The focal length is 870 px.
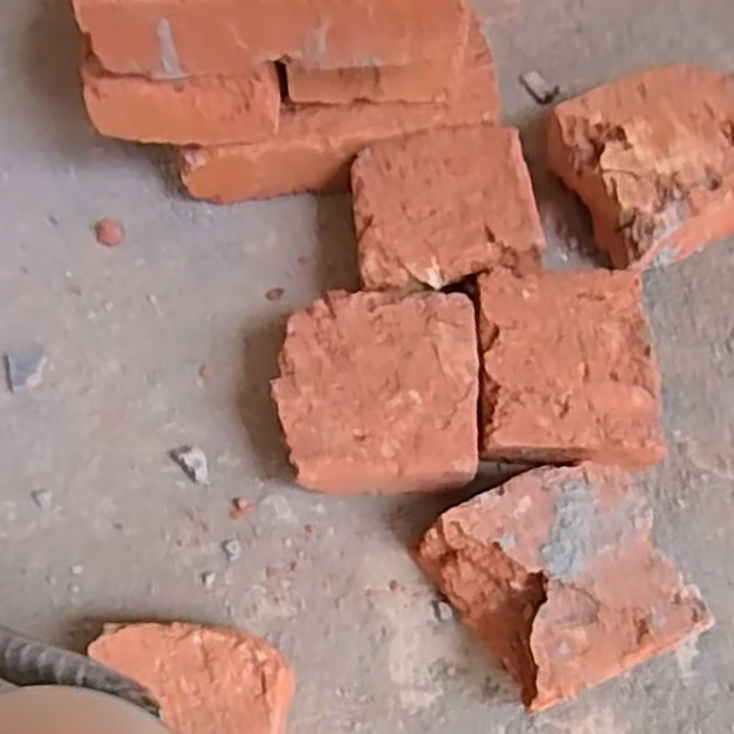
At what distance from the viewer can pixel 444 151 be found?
0.51 meters

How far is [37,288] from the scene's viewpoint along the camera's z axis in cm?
54.8

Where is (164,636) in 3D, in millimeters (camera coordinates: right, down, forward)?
(-95, 127, 396)

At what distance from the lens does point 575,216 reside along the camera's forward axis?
536 mm

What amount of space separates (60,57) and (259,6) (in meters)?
0.24

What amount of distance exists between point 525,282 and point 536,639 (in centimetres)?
18.8

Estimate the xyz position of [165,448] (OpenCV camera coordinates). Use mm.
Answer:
(-115, 48, 494)

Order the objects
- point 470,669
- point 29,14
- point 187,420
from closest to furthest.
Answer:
point 470,669 < point 187,420 < point 29,14

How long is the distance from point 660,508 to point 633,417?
0.212 ft

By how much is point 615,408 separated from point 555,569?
9.2cm

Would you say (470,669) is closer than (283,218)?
Yes

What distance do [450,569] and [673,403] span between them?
0.544 feet

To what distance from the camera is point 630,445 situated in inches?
17.15

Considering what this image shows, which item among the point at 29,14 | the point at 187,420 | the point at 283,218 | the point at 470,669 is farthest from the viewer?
the point at 29,14

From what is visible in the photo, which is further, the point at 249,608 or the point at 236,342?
the point at 236,342

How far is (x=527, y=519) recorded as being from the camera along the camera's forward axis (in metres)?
0.42

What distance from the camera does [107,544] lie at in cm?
47.1

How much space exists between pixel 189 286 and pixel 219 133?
0.09 meters

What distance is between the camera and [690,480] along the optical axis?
473mm

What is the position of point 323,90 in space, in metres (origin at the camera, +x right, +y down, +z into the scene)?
(-0.024, -0.154, 0.517)

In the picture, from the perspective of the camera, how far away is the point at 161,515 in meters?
0.48

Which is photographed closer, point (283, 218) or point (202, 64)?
point (202, 64)

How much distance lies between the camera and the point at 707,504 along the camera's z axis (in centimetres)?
46.7
